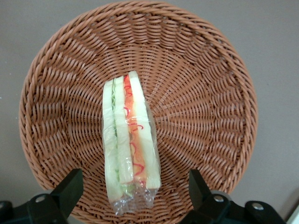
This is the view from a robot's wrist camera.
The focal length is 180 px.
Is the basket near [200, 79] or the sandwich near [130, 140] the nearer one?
sandwich
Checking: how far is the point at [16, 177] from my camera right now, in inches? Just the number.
11.1
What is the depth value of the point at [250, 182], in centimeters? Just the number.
29.4
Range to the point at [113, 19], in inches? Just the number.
8.4
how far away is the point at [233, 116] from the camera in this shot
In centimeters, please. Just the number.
23.9
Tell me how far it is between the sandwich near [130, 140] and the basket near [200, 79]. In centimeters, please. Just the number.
14.4
